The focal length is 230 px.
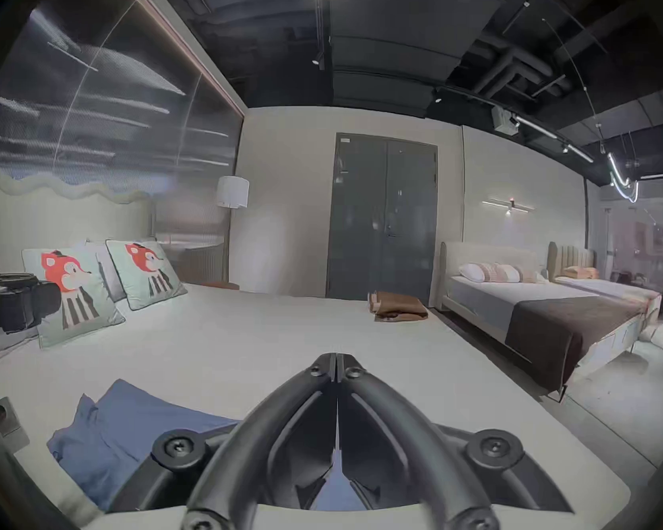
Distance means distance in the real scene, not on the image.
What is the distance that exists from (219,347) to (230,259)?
2.562 m

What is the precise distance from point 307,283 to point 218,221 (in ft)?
4.609

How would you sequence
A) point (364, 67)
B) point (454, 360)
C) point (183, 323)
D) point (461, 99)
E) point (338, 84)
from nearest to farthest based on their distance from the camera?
point (454, 360)
point (183, 323)
point (364, 67)
point (338, 84)
point (461, 99)

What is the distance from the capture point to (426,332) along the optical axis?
88.8cm

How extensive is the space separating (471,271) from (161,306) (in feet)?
9.769

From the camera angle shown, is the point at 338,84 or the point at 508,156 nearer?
the point at 338,84

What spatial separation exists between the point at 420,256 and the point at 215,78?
3434 millimetres

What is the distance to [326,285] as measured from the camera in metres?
3.005

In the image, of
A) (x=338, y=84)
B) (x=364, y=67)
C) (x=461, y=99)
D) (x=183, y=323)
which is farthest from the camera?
(x=461, y=99)

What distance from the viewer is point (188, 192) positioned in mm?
1904

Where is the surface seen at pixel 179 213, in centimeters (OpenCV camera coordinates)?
(-146.0, -48.0, 182.0)

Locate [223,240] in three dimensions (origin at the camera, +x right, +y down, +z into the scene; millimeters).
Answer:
(-1420, -313, 2766)

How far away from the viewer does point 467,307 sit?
84.67 inches

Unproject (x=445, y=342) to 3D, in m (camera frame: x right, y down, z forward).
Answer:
(0.443, 0.309, 0.782)

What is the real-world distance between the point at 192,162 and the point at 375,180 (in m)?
2.217

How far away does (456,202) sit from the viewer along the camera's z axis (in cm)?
281.9

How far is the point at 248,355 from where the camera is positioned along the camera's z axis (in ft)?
2.082

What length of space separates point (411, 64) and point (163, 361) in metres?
2.945

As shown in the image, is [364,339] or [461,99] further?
[461,99]

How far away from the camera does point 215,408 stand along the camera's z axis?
1.263 feet

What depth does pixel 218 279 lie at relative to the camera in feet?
8.681

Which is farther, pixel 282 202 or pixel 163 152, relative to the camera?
pixel 282 202

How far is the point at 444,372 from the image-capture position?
1.891 feet
